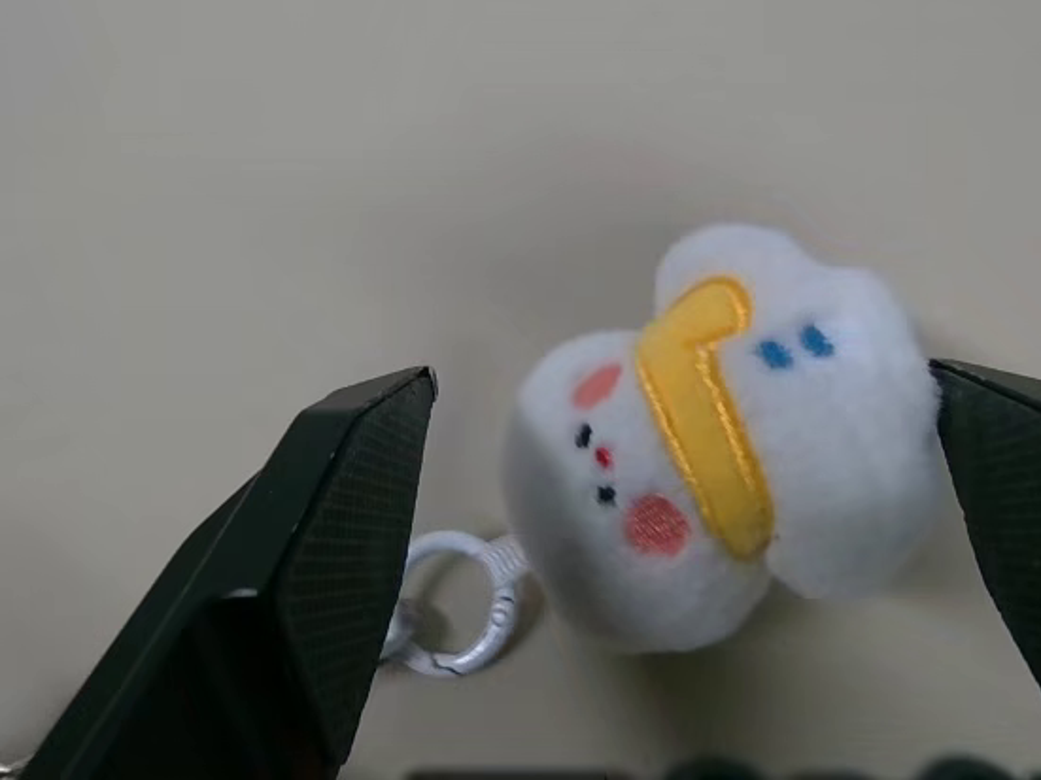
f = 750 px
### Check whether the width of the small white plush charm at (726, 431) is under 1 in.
no

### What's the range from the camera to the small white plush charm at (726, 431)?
0.090 m

